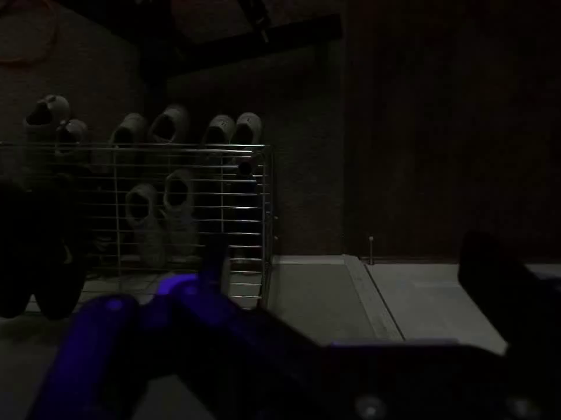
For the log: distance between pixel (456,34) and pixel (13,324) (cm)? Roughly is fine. ~142cm
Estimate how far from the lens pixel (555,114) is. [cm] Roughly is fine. I'd estimate 132cm.
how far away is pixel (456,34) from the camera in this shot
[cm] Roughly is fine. Estimated at 128cm.
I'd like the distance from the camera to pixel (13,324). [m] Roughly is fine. It's roughly 1.00m from the lens.
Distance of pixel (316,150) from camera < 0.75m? no
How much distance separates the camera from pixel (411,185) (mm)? Maybe 1416mm.
